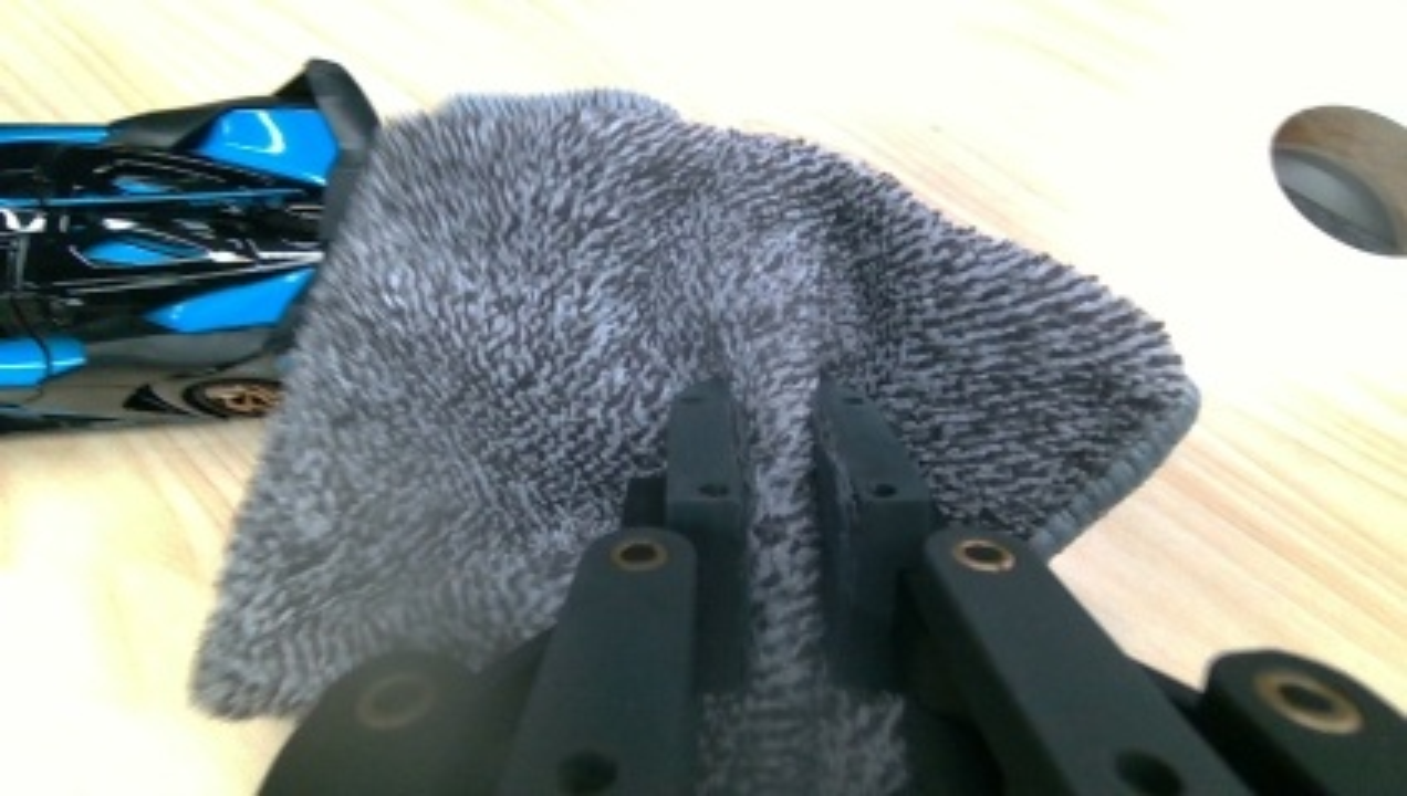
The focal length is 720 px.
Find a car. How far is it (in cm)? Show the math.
Location: (174, 207)
Edges: (180, 111), (197, 416)
Span in pixels = sqrt((197 - 180)^2 + (416 - 111)^2) = 305 px
Actual span: about 6.4 cm
Depth = focal length * actual span / span in pixels = 720 * 6.4 / 305 = 15.1 cm
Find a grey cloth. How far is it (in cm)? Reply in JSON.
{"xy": [598, 253], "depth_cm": 13.0}
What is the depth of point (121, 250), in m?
0.14
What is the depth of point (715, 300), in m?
0.13
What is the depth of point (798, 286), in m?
0.13
